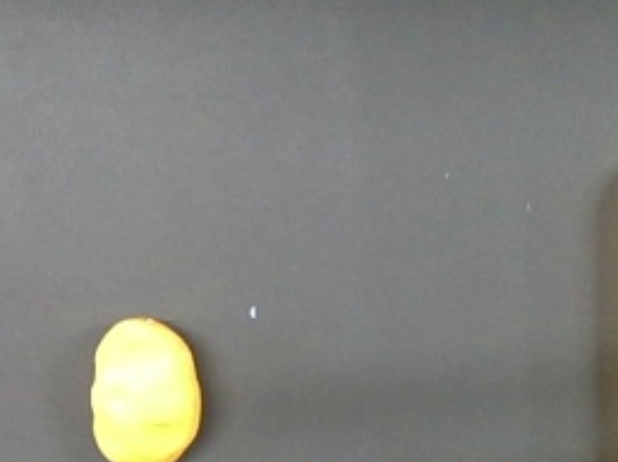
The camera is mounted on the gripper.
what is distance of the potato at x=147, y=396 to the camera
In cm, please.
Answer: 52.1 centimeters
what is distance of the surface at x=207, y=274 to the camera
In cm, please.
Answer: 56.9 centimeters
what is distance of the surface at x=108, y=398 to the camera
In cm, please.
Answer: 52.3 centimeters
what is distance of the surface at x=171, y=391 to the camera
In cm, please.
Answer: 52.6 centimeters
what is distance of the surface at x=590, y=37 to the camera
In cm, please.
Answer: 58.9 centimeters
